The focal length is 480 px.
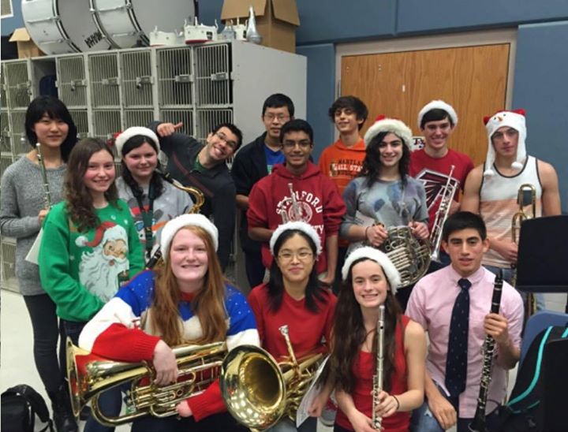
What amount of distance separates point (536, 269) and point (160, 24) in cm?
327

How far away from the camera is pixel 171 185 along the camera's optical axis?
241cm

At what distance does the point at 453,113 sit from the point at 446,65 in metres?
1.21

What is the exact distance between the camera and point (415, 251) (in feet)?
7.70

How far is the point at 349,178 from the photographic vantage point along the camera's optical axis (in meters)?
2.78

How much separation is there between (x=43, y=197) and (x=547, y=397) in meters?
2.17

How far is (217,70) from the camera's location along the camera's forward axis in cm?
331

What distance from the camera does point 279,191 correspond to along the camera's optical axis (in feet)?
8.23

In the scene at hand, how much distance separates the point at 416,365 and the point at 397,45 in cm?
292

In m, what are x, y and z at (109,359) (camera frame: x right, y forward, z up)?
(-0.58, 1.61, -0.48)

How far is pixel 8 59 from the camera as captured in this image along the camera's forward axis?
4.84m

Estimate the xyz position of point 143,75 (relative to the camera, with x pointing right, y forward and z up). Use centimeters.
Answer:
(-105, 363, 106)

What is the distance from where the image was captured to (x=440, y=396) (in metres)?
1.81

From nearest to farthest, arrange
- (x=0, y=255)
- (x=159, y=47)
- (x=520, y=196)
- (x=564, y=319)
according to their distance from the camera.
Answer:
1. (x=564, y=319)
2. (x=520, y=196)
3. (x=159, y=47)
4. (x=0, y=255)

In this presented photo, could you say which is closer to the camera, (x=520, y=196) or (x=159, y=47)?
(x=520, y=196)

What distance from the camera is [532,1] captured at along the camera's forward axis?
3.32 meters

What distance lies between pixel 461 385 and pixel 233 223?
1.46 m

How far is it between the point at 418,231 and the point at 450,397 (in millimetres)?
768

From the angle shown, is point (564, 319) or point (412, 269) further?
point (412, 269)

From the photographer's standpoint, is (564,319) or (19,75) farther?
(19,75)

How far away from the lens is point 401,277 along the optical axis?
2.34 meters

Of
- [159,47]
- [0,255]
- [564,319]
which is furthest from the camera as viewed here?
[0,255]

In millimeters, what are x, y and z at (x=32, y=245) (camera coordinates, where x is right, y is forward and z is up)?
(-1155, 2225, -136)
